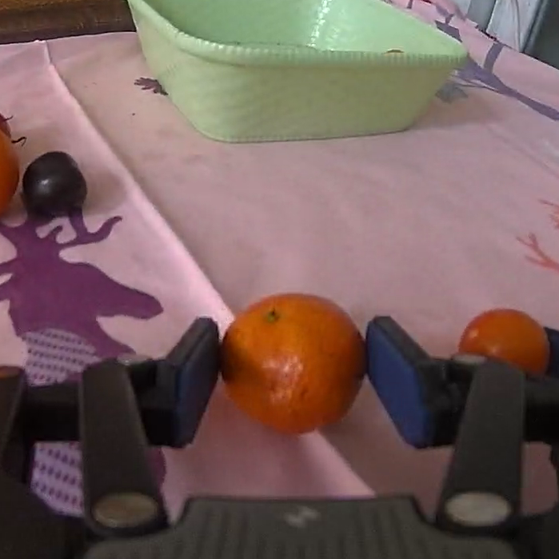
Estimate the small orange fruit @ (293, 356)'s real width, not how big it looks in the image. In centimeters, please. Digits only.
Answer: 3.5
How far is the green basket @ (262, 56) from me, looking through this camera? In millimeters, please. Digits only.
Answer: 250
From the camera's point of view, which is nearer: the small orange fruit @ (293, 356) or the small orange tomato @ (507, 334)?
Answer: small orange fruit
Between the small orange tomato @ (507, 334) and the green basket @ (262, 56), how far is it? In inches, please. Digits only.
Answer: 5.9
